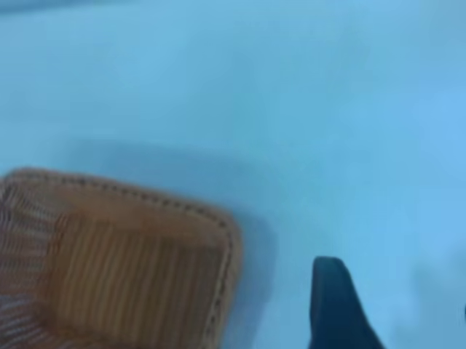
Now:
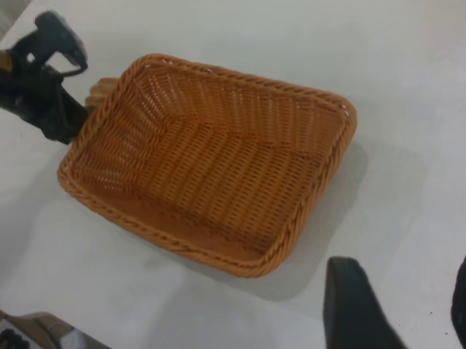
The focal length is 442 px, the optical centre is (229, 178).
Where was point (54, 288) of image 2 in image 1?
out of view
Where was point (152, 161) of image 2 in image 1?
[56, 275]
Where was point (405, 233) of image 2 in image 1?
hidden
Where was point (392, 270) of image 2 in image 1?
out of view
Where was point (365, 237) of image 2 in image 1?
[286, 336]
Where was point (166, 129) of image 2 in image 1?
[62, 231]
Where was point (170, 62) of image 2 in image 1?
[37, 178]
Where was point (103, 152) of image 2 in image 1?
out of view
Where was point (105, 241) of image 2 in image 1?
out of view
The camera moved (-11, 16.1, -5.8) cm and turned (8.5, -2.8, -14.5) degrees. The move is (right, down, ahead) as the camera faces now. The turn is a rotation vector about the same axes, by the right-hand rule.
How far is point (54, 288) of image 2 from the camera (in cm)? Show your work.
In image 1: out of view, so can't triangulate
Depth ≈ 54.5 cm
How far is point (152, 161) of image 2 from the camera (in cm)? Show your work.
In image 1: (56, 275)
Lens distortion: small
With the camera's turn undone = (56, 275) rotated by (-8.5, 2.8, 14.5) degrees = (47, 298)
Disparity in y = 298 − 161 = 137 px
Pixels from centre = 298 − 178 = 120 px
Depth = (focal length × move down − pixels from centre × move ahead) / disparity = (442 × 16.1 − 120 × (-5.8)) / 137 = (7116.2 − (-696)) / 137 = 7812.2 / 137 = 57.0 cm
